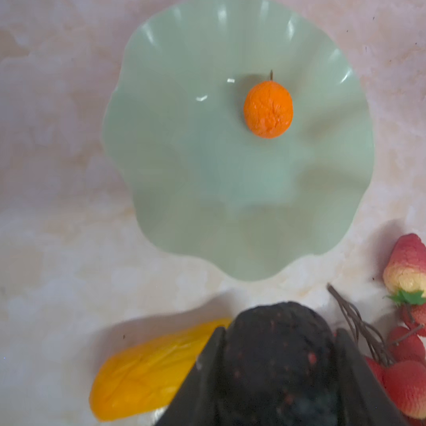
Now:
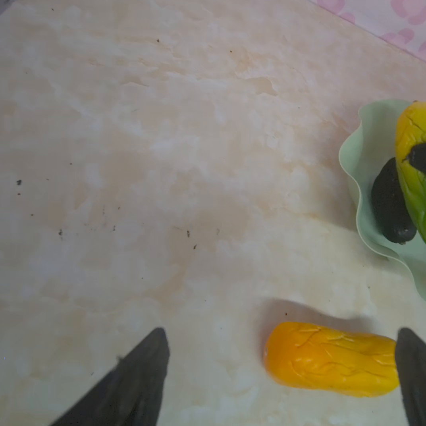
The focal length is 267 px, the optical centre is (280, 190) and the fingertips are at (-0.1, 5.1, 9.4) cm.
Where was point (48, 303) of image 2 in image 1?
out of view
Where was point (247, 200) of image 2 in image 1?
[32, 233]
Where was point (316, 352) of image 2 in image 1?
[132, 392]
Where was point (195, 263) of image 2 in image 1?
out of view
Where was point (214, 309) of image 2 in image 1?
[31, 374]
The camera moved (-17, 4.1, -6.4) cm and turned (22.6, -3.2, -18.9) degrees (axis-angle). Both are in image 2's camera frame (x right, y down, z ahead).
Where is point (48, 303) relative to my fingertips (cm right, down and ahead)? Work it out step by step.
Same point in image 1: out of view, so can't triangulate
Depth by eye ≈ 19.1 cm
Right of the camera ≈ -16.6 cm
Down from the camera ≈ 7.5 cm
From the fingertips = (right, down, depth) - fingertips = (-16.6, 7.5, 19.1) - (-0.1, 5.1, 9.4) = (-16.5, 2.4, 9.7) cm
Is that point where the fingertips would close? no
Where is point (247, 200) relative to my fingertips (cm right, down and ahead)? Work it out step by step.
Same point in image 1: (32, 233)
Lens distortion: small
Without the rotation = (32, 233) rotated by (-22.6, 3.2, 18.9) degrees = (22, 257)
Parallax in x = 22 - 247 = -225 px
Pixels from centre = 22 - 280 = -258 px
Depth = (focal length * move right - pixels from centre * move ahead) / parallax = (267 * (-17) - (-258) * (-6.4)) / (-225) = (-4539 - 1651.2) / (-225) = -6190.2 / (-225) = 27.5 cm
Right of the camera = (x - centre x) * depth / focal length = (247 - 280) * 27.5 / 267 = -3.4 cm
Down from the camera = (y - centre y) * depth / focal length = (200 - 190) * 27.5 / 267 = 1.0 cm
From the fingertips = (right, down, depth) - fingertips = (-3.4, 1.0, 27.5) - (-0.1, 5.1, 9.4) = (-3.3, -4.1, 18.1) cm
Is that point where the fingertips would close? no
